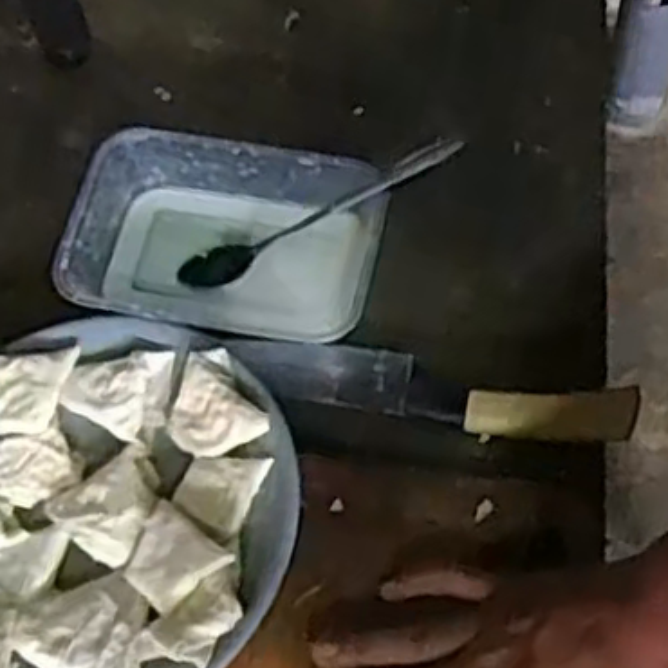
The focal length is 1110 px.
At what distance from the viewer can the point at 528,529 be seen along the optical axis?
0.55 m

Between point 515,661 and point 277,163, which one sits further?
point 277,163

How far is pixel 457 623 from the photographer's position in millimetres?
511

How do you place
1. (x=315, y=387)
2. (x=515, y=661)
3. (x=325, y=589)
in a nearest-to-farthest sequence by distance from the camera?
(x=515, y=661)
(x=325, y=589)
(x=315, y=387)

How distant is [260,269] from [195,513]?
0.546ft

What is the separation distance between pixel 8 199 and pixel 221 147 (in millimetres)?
149

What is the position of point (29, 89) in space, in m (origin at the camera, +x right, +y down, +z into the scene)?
(-0.194, -0.156, 0.738)

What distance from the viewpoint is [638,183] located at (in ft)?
5.30

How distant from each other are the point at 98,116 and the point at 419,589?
0.38 m

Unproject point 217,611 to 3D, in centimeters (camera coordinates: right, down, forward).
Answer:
(-5.4, 13.0, 52.3)

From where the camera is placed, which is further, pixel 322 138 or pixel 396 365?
pixel 322 138

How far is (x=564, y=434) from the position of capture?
1.905ft

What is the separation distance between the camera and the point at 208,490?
0.56m

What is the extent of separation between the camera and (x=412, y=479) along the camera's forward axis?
0.58 meters

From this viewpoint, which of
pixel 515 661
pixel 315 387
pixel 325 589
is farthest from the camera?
pixel 315 387

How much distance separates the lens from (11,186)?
0.72 metres

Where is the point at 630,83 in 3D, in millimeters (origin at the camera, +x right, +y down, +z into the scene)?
(437, -367, 1621)

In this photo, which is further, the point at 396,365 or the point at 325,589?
the point at 396,365

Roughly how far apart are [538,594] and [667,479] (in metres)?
0.95

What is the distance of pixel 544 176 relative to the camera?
689mm

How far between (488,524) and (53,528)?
220mm

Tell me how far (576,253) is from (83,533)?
0.32m

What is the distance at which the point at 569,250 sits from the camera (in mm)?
664
